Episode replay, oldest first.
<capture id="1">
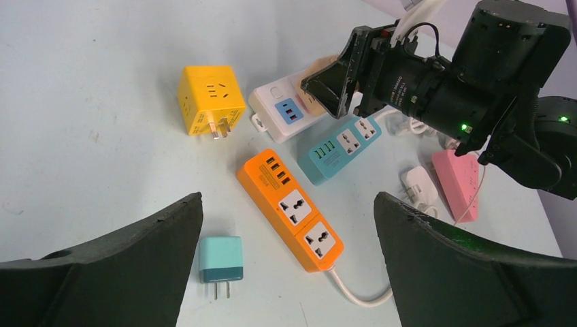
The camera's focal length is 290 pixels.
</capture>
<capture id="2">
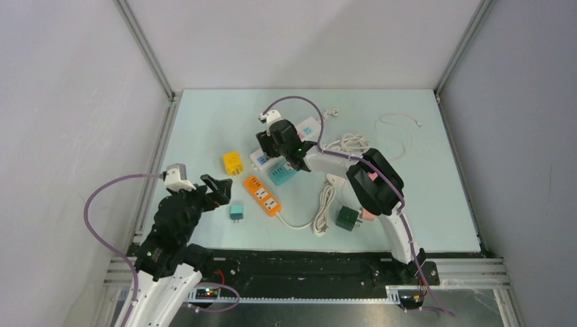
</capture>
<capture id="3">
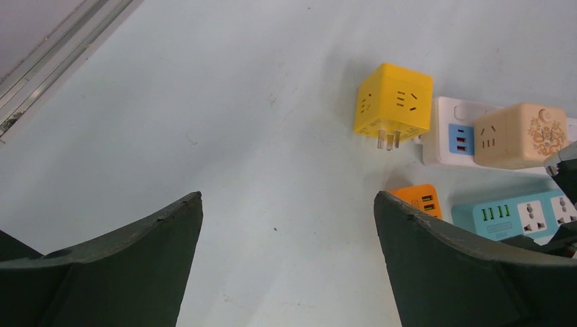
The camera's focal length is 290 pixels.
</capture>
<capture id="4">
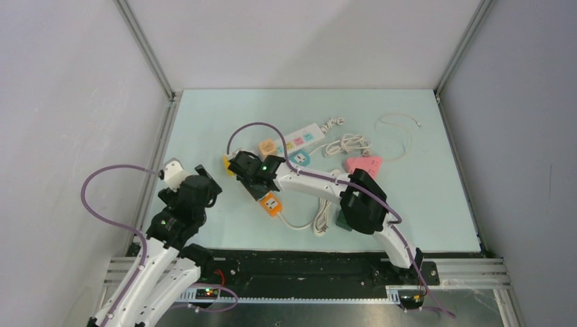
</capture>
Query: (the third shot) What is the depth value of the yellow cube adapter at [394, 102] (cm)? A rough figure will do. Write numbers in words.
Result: Twenty-eight centimetres
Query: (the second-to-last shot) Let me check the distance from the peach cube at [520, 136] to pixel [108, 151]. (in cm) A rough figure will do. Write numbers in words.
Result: Thirty-nine centimetres
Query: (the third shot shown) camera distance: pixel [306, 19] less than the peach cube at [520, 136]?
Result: No
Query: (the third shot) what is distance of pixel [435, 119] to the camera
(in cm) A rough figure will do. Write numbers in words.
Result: Thirty-three centimetres
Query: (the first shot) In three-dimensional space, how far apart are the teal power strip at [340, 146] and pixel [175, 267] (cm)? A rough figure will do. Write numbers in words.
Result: Thirty-four centimetres
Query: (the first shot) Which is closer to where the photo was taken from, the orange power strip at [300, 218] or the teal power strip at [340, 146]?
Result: The orange power strip
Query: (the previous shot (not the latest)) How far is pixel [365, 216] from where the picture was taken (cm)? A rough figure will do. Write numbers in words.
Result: Thirty-two centimetres
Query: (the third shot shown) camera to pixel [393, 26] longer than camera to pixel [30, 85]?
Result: Yes
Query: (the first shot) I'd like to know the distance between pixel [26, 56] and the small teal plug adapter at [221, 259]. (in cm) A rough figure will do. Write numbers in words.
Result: Twenty-nine centimetres
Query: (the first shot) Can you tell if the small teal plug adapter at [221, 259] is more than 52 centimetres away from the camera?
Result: No
